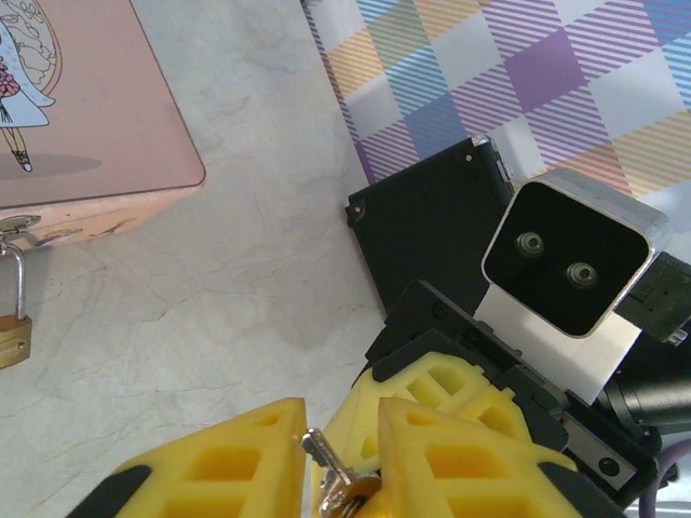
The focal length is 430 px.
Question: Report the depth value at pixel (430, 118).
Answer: 71.2 centimeters

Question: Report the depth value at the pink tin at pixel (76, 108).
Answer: 22.5 centimeters

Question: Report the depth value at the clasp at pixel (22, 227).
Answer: 19.8 centimeters

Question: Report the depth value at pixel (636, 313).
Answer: 12.7 centimeters

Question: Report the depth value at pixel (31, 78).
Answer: 21.0 centimeters

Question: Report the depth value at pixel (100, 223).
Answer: 26.1 centimeters

